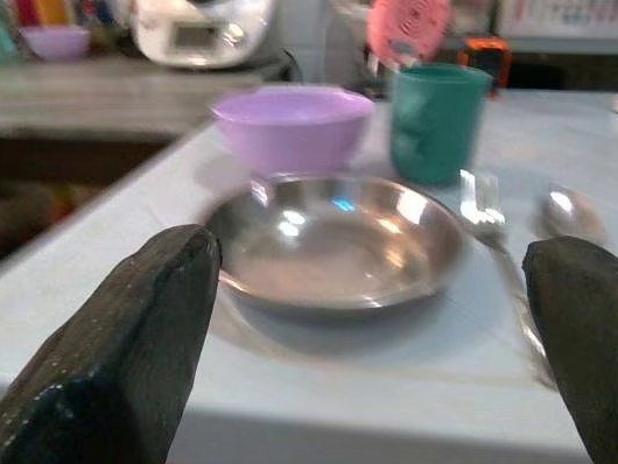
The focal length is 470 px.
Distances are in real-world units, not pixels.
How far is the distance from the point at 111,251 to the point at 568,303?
287 millimetres

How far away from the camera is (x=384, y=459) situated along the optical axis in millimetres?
178

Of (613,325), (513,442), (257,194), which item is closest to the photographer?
(613,325)

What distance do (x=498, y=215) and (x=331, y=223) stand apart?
0.374 feet

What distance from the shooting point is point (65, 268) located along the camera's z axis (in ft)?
0.958

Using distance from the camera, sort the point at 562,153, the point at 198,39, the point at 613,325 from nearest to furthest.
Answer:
the point at 613,325 < the point at 562,153 < the point at 198,39

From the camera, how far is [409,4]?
2.405 ft

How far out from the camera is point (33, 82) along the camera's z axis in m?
0.851

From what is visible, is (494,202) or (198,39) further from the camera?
(198,39)

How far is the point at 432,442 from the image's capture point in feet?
0.565

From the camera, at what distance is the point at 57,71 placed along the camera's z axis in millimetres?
955

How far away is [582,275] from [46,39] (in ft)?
4.083

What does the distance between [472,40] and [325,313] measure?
68.5 centimetres

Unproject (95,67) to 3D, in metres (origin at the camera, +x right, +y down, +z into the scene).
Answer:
(-0.456, -0.353, 1.014)

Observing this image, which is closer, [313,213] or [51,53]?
[313,213]

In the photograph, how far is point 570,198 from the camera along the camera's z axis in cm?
32.5

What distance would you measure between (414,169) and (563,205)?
0.116 metres

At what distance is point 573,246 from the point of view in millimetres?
89

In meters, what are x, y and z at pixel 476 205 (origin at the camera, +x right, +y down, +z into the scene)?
(0.121, -0.019, 0.337)

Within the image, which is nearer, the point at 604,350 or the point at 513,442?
the point at 604,350

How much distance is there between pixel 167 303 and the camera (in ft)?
0.237

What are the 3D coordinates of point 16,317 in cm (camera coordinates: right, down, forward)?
(-15.1, 4.4, 24.8)

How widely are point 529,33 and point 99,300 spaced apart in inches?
34.77
